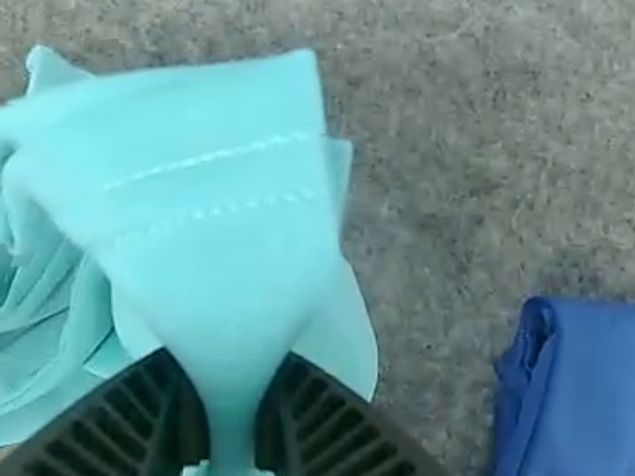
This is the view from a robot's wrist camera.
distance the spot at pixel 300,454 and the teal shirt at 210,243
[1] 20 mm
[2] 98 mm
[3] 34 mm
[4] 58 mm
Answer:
[3] 34 mm
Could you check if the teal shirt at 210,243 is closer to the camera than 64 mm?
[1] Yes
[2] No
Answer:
[2] No
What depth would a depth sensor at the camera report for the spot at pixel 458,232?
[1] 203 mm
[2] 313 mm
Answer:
[2] 313 mm
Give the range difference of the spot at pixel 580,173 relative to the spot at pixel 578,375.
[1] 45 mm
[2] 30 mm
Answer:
[1] 45 mm
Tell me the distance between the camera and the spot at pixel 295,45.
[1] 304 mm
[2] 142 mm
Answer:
[1] 304 mm
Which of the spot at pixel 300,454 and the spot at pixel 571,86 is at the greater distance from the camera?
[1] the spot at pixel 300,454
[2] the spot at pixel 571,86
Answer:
[2] the spot at pixel 571,86
